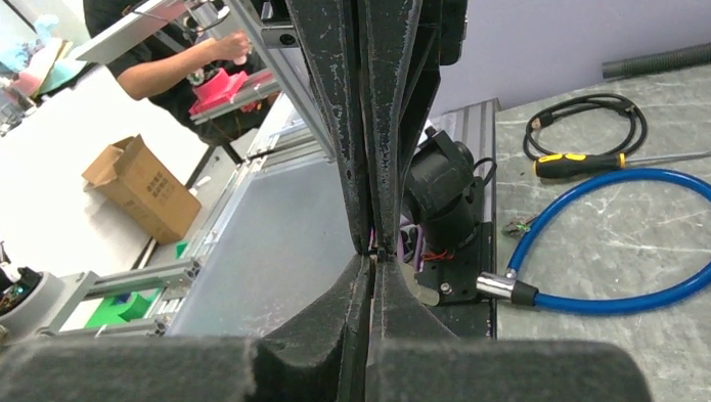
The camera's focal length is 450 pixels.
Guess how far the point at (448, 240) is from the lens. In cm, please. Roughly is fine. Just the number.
51
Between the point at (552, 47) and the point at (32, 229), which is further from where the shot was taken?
point at (32, 229)
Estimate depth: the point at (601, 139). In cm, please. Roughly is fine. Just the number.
55
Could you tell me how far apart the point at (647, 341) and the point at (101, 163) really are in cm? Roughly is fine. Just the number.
285
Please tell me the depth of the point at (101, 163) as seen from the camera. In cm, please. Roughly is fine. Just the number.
263
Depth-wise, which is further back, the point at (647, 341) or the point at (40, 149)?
point at (40, 149)
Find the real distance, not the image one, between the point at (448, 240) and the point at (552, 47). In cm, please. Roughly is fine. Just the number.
36
